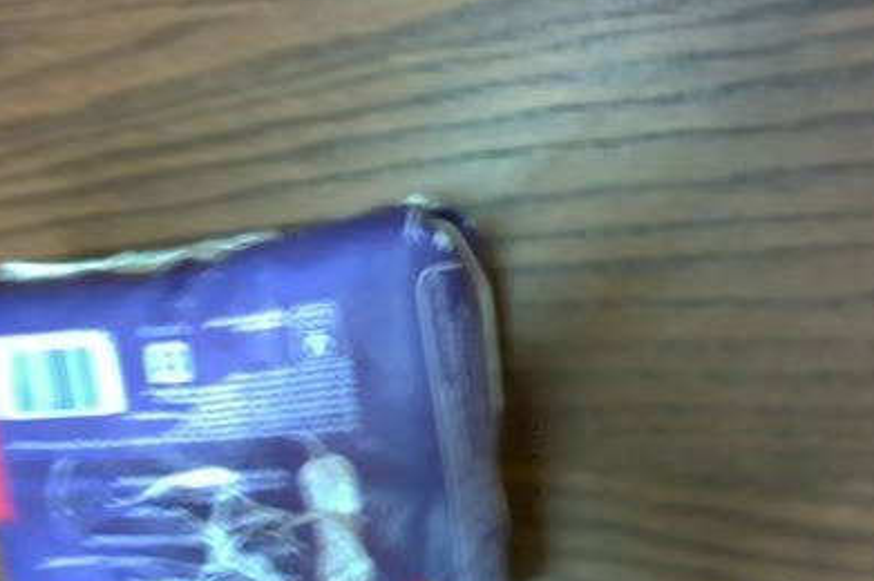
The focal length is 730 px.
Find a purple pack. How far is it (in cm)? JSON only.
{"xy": [229, 389], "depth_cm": 15.0}
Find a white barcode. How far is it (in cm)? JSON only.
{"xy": [50, 369], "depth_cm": 16.0}
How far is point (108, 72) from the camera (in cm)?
20.5
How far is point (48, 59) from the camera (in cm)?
20.8
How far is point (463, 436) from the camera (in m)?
0.150
